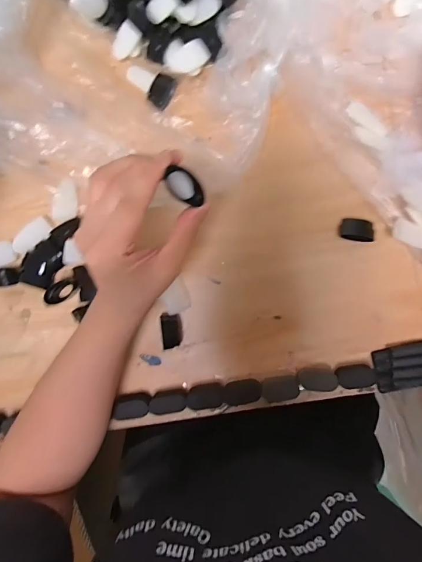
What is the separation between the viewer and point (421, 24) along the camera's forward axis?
0.312 metres

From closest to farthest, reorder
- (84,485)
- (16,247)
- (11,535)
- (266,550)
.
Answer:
(266,550) → (11,535) → (16,247) → (84,485)

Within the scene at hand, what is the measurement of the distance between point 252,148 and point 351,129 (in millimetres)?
96

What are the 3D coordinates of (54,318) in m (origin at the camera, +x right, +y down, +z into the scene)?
(-0.163, 0.038, 0.379)

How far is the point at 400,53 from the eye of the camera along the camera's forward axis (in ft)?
1.051

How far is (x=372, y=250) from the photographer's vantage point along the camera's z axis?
13.50 inches

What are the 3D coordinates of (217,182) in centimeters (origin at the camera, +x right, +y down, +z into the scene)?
(0.7, -10.0, 35.2)

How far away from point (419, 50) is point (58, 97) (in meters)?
0.359

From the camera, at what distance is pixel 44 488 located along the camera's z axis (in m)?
0.308

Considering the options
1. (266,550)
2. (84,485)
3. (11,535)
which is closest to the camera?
(266,550)

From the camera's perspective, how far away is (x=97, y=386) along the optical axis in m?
0.313

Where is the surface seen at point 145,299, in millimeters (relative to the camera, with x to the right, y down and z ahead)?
(-50, 14, 273)

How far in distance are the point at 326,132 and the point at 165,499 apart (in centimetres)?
42.9

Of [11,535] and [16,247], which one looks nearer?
[11,535]

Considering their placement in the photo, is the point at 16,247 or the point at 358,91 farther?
the point at 16,247

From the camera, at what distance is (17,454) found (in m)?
0.316

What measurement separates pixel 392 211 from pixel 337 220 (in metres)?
0.052

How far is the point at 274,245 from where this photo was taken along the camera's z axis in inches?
13.97

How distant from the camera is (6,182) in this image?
374mm

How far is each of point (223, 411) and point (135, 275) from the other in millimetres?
201

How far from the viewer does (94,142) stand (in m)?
0.351

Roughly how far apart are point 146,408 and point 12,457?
0.382 ft

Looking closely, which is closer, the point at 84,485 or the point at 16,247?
the point at 16,247
